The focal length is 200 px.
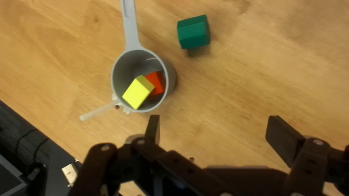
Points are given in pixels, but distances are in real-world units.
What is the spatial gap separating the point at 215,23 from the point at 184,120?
153mm

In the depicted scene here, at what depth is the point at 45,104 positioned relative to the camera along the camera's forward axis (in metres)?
0.407

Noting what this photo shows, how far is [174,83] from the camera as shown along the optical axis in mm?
307

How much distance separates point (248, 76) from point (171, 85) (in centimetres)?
11.0

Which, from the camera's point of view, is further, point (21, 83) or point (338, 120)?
point (21, 83)

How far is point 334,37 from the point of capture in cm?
24.5

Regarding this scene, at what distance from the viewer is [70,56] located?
0.368 m

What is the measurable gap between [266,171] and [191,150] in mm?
243

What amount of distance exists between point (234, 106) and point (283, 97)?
0.217ft

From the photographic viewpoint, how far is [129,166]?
0.113 m

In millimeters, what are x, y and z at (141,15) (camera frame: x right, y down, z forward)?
(-53, -131, 312)

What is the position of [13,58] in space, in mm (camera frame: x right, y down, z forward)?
(-332, -85, 411)

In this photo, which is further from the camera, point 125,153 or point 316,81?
point 316,81

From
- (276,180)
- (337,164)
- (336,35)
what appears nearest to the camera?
(276,180)

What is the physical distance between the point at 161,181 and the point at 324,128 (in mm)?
268

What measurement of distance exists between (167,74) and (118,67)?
0.251ft

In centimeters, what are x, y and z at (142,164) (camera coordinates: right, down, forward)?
(-1.8, 3.7, 11.2)

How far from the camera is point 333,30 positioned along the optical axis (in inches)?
9.60

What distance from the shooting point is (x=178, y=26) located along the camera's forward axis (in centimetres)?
26.4

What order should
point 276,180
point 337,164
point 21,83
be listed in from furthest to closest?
point 21,83
point 337,164
point 276,180

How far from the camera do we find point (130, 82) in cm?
31.9

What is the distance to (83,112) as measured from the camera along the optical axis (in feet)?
1.254

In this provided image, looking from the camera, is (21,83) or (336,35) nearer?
(336,35)
